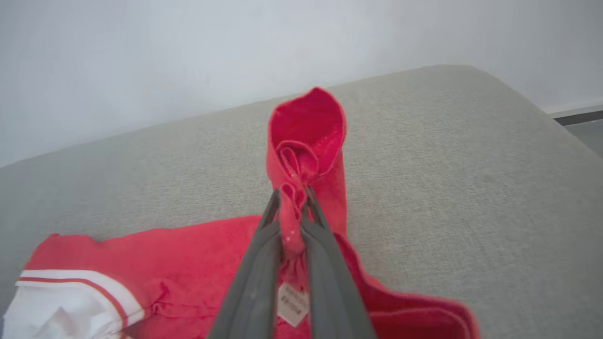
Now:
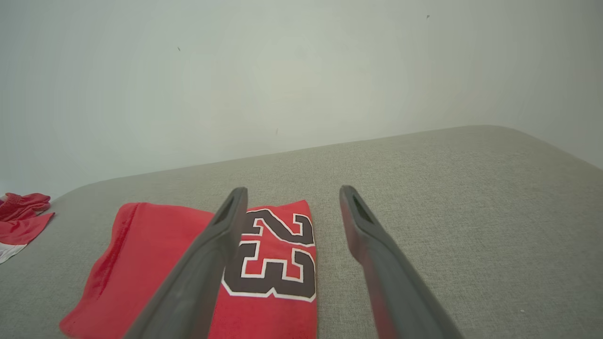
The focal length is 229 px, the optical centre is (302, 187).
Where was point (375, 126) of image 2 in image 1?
[326, 67]
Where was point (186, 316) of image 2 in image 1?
on the gripper
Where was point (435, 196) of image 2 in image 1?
[366, 193]
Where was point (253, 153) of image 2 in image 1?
[184, 110]
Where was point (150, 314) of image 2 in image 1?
on the gripper
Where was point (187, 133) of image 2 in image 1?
[96, 93]
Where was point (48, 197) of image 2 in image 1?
out of view
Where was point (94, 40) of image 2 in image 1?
out of view
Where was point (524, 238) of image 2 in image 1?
[458, 259]
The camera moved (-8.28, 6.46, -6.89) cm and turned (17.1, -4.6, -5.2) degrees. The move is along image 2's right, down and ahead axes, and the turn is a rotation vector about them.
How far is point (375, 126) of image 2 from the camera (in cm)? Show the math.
Match in image 1: (326, 67)
Lens distortion: small
Without the rotation = (326, 67) rotated by (-17.1, 4.6, 5.2) degrees = (349, 146)
Shift in x = 349 - 375 = -26 px
Pixels from centre = 349 - 302 = 47 px
Depth = (focal length * move right - pixels from centre * move ahead) / shift = (229 * (-8.28) - 47 * (-6.89)) / (-26) = (-1896.12 - (-323.83)) / (-26) = -1572.29 / (-26) = 60.5 cm
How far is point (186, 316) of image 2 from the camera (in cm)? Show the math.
Match in image 1: it moves with the camera, so can't triangulate
Estimated depth: about 5.7 cm
